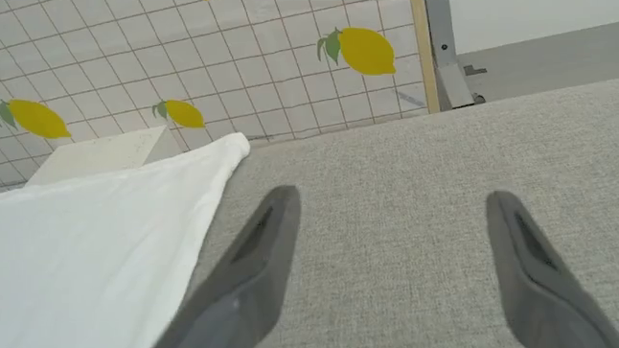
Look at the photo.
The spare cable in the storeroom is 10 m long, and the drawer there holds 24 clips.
> Nearer to camera: the spot at (551, 56), or the spot at (558, 153)? Reply in plain English.
The closer one is the spot at (558, 153).
> How far away does the white box at (98, 155) sit from the point where this was shot? Reply in plain English.
Close to 86cm.
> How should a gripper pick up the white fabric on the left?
Pinch it gently by its rounded corner and lift slowly so it doesn't bunch up.
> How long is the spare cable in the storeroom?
The spare cable in the storeroom is 10 m long.
> Depth to the spot at (64, 36), please. Reply in plain English.
That's 79cm.
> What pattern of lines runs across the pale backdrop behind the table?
A grid of squares
> is the camera less than 200cm away from the spot at (80, 90)
True or false?
true
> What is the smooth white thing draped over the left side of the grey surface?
A white cloth
